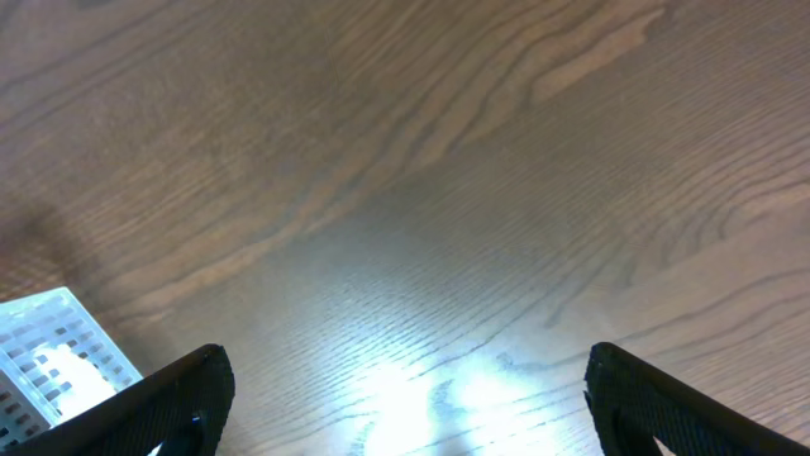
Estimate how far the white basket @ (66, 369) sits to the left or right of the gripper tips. Left 268 millimeters
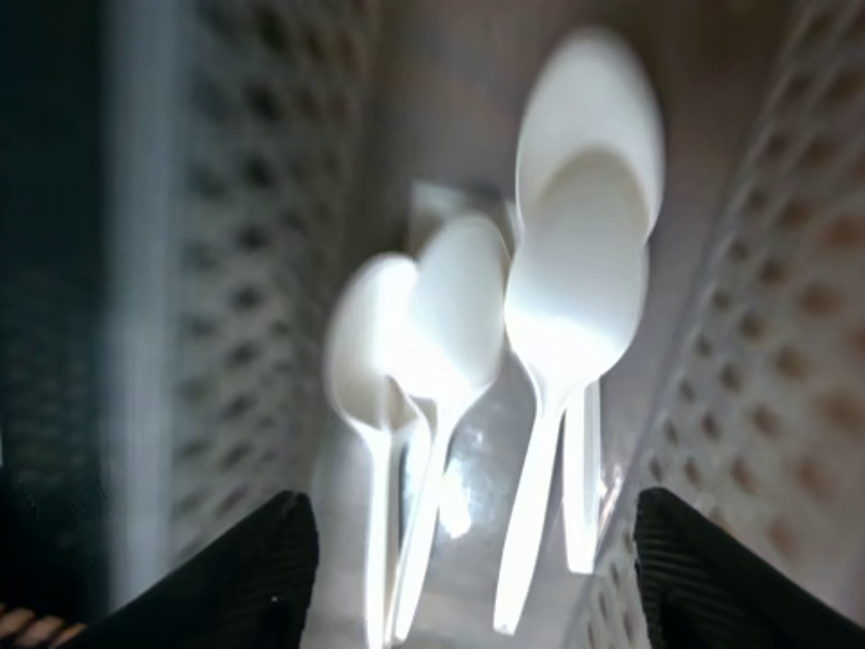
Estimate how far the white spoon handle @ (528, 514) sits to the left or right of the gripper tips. Right 22 millimeters
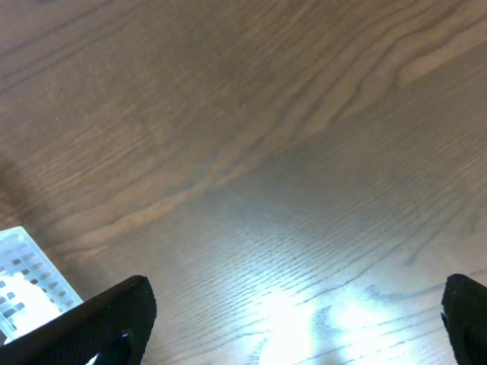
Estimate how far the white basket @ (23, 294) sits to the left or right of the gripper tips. Left 268 millimeters
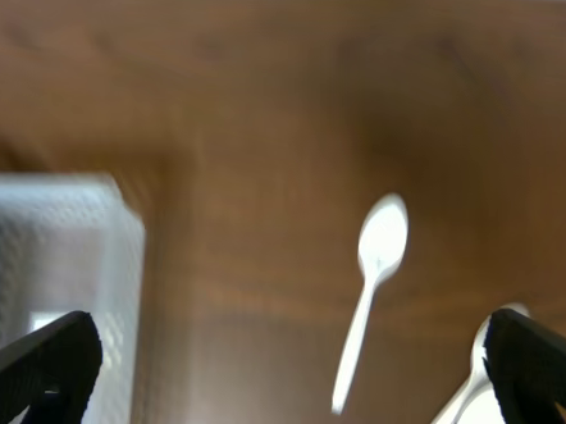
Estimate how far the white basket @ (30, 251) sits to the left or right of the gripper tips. Left 215 millimeters
